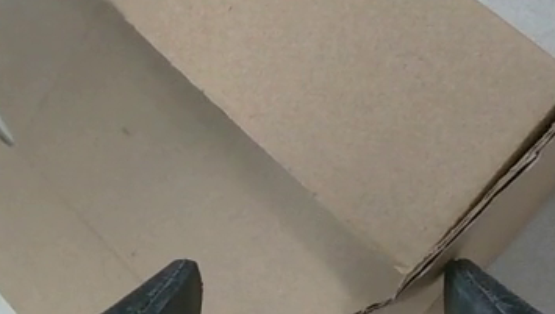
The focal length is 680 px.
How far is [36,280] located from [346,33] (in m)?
0.20

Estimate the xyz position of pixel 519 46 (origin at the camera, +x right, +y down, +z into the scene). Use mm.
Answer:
(41, -19, 114)

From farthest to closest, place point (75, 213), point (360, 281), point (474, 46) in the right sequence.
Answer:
point (75, 213), point (360, 281), point (474, 46)

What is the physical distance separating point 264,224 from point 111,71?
89 millimetres

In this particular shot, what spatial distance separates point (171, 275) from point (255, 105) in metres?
0.04

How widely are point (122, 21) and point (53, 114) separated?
0.160 ft

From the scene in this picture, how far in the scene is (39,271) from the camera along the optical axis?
0.28m

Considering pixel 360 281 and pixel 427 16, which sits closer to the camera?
pixel 427 16

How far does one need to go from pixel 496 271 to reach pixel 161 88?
0.14 m

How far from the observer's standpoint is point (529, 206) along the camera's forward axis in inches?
7.08

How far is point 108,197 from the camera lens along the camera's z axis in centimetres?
27.0

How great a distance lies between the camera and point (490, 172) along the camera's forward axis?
0.11m

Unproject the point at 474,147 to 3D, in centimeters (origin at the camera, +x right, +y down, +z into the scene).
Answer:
(3.4, -0.2, 11.5)

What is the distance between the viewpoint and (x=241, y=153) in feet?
0.81

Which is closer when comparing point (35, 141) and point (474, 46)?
point (474, 46)

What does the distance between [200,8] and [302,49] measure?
2.7 centimetres

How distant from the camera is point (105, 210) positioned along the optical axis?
0.27 metres

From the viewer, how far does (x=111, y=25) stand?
0.28 m

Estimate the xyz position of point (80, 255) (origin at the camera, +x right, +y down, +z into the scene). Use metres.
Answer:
(-0.078, 0.040, 0.274)

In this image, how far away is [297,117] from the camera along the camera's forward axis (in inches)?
5.27

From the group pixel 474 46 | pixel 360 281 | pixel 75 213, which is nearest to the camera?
pixel 474 46

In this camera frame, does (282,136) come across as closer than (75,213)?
Yes

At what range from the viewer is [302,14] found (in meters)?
0.14
